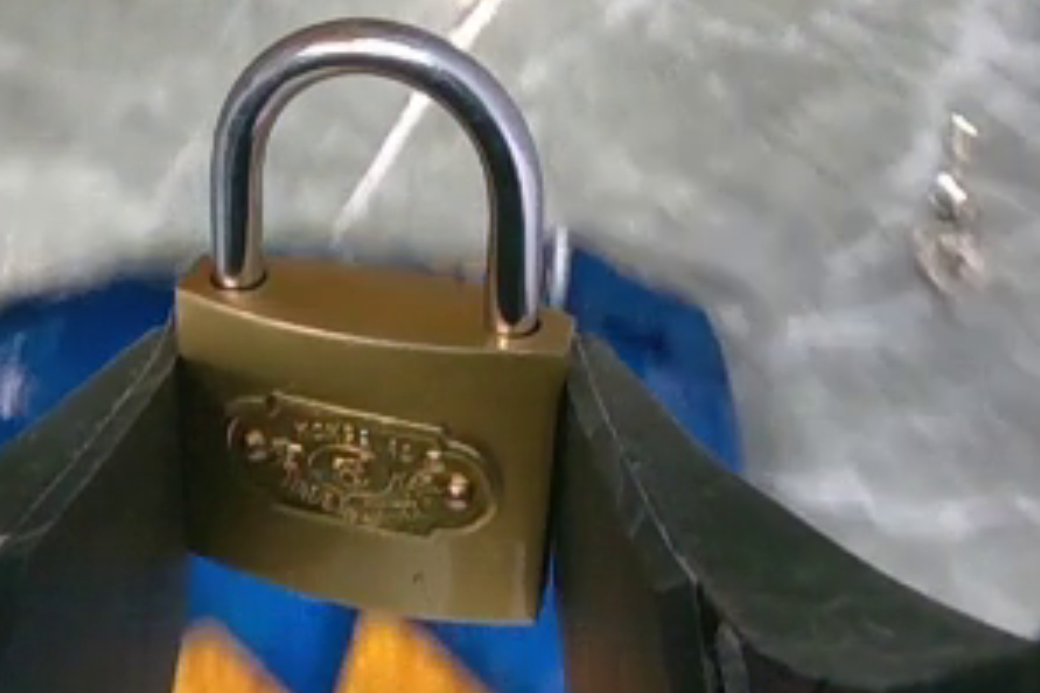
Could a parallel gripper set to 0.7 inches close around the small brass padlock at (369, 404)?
no

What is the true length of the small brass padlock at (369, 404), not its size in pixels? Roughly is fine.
Approximately 2 inches.

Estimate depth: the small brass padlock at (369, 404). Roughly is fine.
Looks like 5 inches.

